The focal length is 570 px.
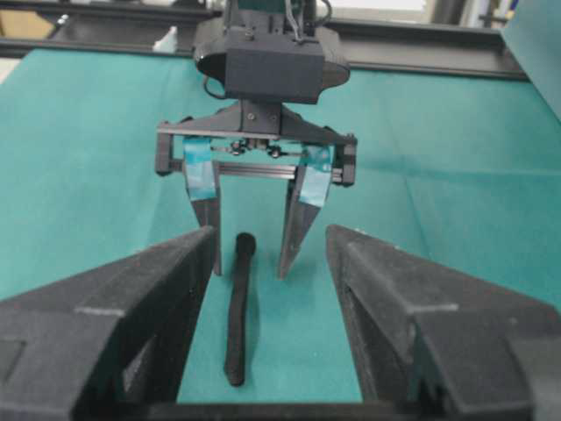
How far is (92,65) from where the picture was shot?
73.7 cm

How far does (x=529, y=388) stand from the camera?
79 mm

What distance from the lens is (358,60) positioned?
2.667 feet

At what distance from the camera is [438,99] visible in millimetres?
745

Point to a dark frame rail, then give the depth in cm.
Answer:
(421, 53), 87.2 cm

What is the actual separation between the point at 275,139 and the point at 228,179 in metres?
0.193

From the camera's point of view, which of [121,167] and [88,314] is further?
[121,167]

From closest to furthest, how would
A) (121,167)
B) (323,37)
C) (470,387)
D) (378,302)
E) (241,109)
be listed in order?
(470,387) → (378,302) → (241,109) → (121,167) → (323,37)

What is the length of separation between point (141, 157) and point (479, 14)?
2.862 metres

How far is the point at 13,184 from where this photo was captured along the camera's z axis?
1.722 ft

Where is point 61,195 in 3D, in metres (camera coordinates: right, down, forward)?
(-0.195, -0.021, 0.518)

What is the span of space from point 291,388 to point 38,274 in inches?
8.42

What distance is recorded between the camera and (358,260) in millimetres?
121

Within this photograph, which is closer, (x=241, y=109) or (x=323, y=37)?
(x=241, y=109)

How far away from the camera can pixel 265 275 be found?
1.501 feet

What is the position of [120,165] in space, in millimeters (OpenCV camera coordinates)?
(-154, -52, 564)

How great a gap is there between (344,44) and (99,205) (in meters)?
0.517

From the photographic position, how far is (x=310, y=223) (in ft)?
1.304
